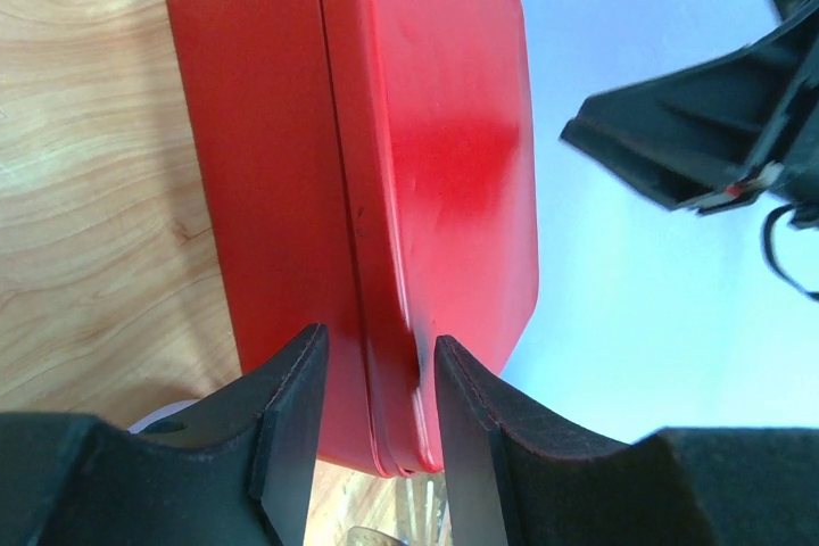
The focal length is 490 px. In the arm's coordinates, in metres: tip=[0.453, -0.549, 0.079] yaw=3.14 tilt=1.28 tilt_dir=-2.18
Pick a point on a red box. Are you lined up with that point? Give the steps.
Red box: pixel (357, 97)
Going straight down, the gripper lands at: (379, 339)
Gap right in the picture ≈ -0.028 m
Gap up in the picture ≈ 0.063 m
Picture right, in the arm's axes = (cos(yaw), sin(yaw)) = (cos(3.14), sin(3.14)) = (-1.000, 0.002)
Picture up, in the arm's axes = (-sin(yaw), cos(yaw)) = (-0.002, -1.000)
Move = gap right × picture right + gap up × picture up = -0.028 × (-1.000, 0.002) + 0.063 × (-0.002, -1.000) = (0.028, -0.063) m
Goal = tip + move = (0.453, -0.549) + (0.028, -0.063) = (0.481, -0.612) m
Distance to move = √(0.028² + (-0.063)²) = 0.069 m
Lined up (within 0.02 m)? 0.069 ≥ 0.02, so no
